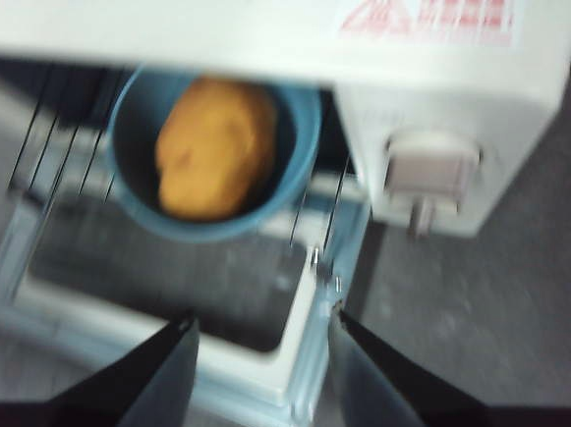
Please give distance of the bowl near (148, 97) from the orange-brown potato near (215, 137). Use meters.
0.070 meters
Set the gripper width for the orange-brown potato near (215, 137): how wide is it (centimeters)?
6.6 centimeters
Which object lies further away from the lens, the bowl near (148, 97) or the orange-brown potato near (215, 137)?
The bowl
